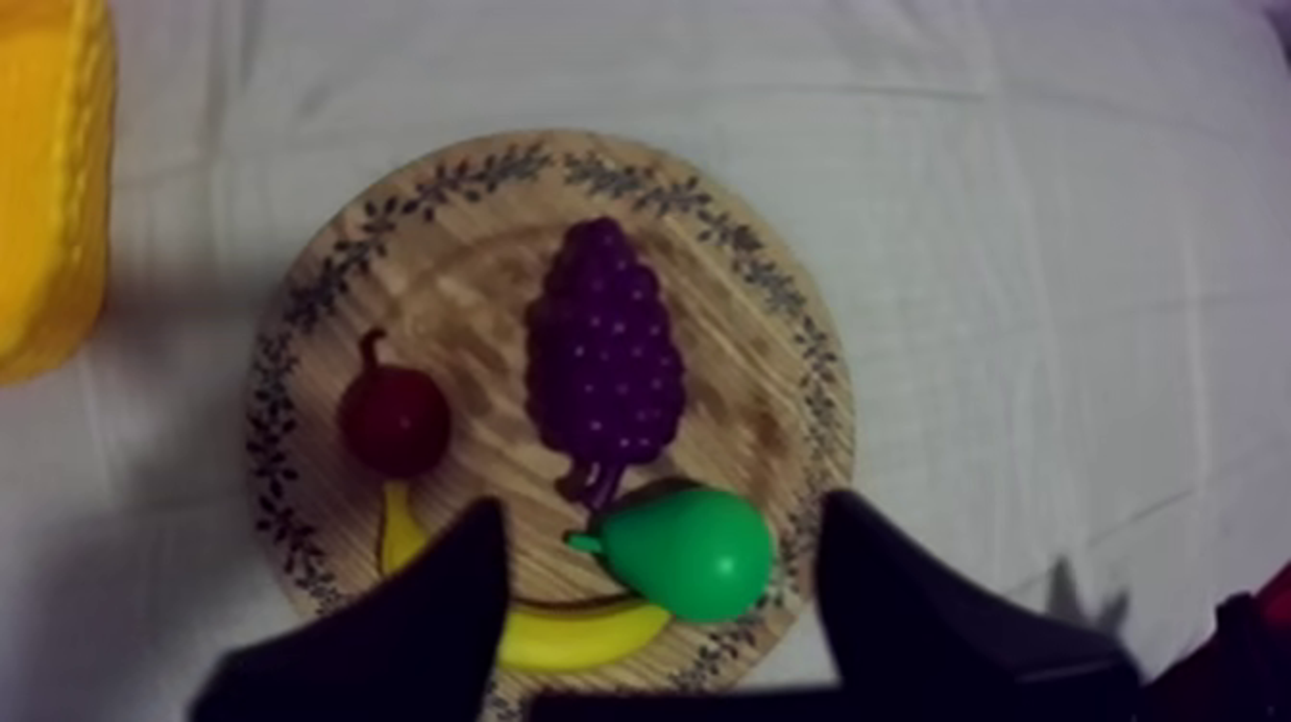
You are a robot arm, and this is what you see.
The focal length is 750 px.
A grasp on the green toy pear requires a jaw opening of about 7.5 centimetres.
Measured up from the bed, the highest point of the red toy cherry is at 4.5 centimetres.
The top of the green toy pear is 6.3 centimetres above the bed.
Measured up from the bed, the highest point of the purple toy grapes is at 5.3 centimetres.
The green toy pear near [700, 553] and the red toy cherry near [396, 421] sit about 15.0 centimetres from each other.
